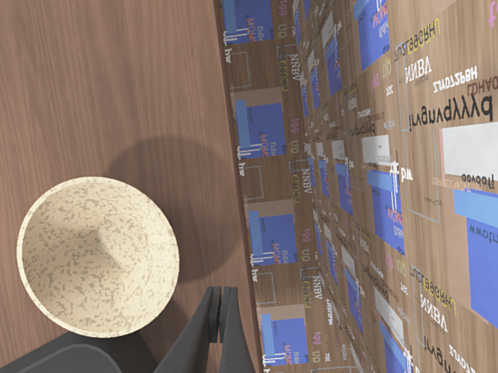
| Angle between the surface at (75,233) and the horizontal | 46° |
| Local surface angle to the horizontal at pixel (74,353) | 0° |
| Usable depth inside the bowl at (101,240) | 42 mm |
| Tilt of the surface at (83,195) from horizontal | 53° |
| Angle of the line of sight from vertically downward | 7° |
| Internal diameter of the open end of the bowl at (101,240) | 112 mm |
